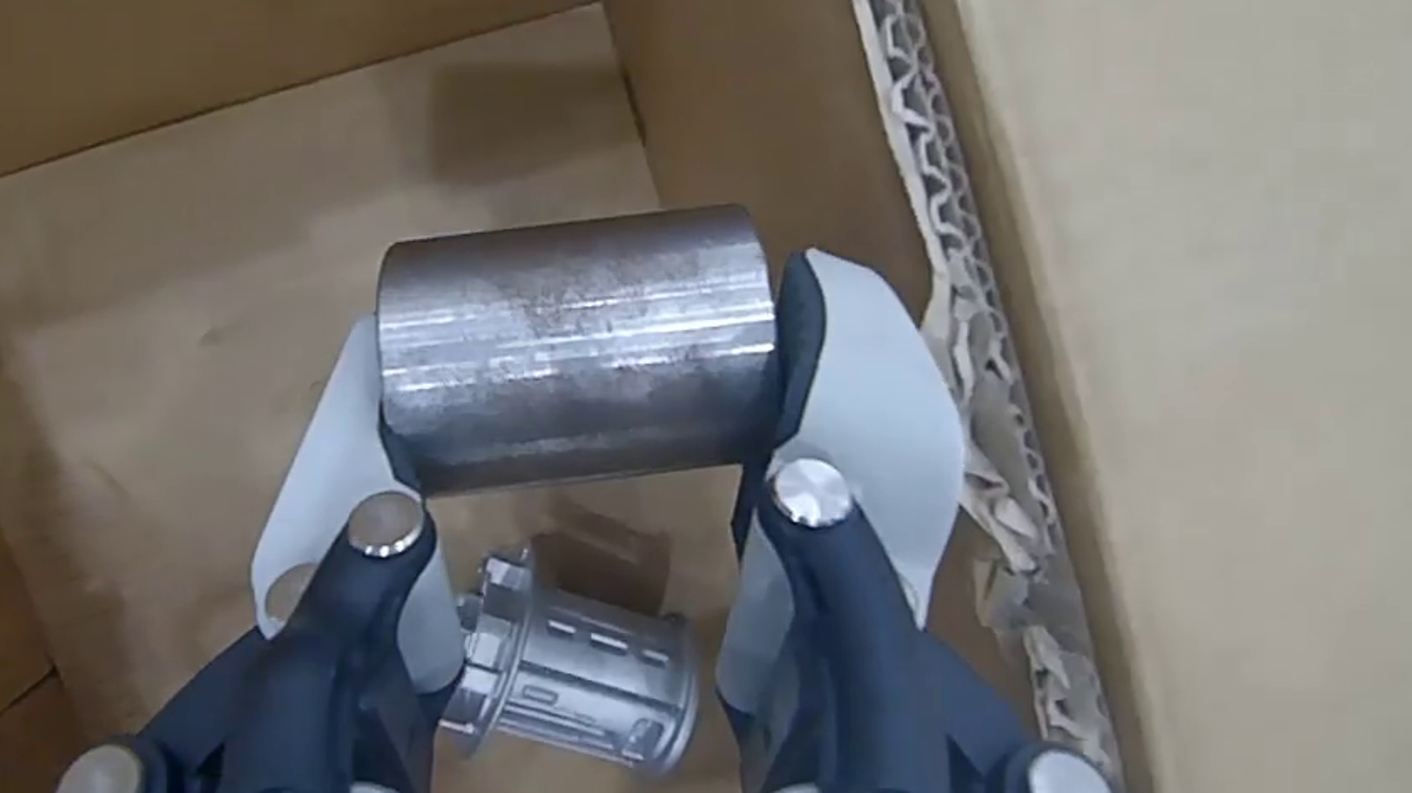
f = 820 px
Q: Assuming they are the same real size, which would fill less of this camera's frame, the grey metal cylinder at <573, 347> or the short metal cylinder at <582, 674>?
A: the short metal cylinder
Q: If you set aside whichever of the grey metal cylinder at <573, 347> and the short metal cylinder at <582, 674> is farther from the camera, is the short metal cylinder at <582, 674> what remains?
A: no
